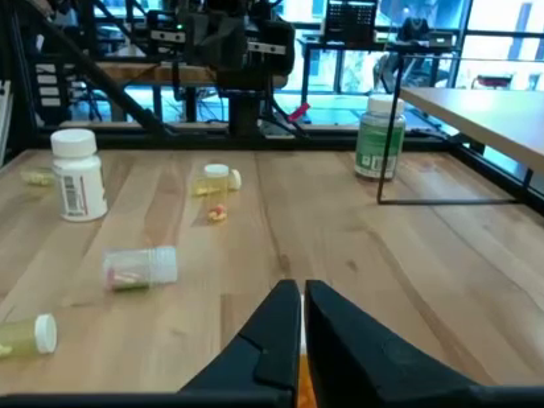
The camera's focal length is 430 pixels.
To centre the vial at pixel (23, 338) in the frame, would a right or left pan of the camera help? left
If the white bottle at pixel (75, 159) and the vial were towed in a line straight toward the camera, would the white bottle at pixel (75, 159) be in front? no
